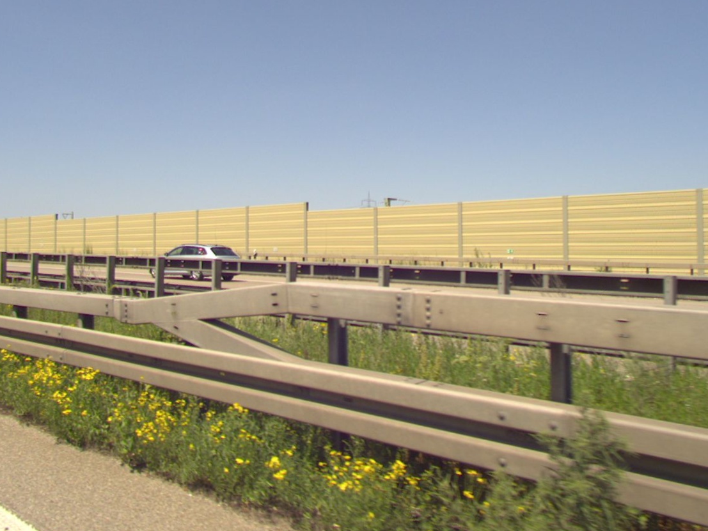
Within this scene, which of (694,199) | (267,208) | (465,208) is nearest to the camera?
(694,199)

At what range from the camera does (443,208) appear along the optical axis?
31.1m

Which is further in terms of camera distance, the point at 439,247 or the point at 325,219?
the point at 325,219

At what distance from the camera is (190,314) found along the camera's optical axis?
1259cm

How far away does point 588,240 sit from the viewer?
2696 cm

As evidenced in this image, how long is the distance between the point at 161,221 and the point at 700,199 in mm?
34085

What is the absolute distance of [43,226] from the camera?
185ft

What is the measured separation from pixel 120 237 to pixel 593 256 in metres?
35.5

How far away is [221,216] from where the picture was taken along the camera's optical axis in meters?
41.2

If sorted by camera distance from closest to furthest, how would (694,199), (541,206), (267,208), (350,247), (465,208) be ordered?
(694,199), (541,206), (465,208), (350,247), (267,208)

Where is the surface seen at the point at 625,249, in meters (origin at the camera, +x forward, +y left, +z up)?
(26.09, -10.77, 0.69)

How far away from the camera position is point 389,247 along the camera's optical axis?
33.2m

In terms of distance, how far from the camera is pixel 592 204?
87.9 ft

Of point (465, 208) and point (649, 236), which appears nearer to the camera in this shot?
point (649, 236)

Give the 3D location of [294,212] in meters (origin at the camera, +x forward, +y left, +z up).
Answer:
(37.23, 3.51, 3.06)

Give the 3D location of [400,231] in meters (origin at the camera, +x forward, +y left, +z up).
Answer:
(32.73, -2.30, 1.69)

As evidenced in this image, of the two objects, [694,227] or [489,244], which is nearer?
[694,227]

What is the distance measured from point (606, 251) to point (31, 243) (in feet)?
167

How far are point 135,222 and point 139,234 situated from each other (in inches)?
36.7

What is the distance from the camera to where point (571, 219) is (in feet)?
89.6

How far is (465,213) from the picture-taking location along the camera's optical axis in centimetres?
3040

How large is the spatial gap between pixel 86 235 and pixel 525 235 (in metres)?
37.9

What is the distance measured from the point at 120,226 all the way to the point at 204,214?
10.4m
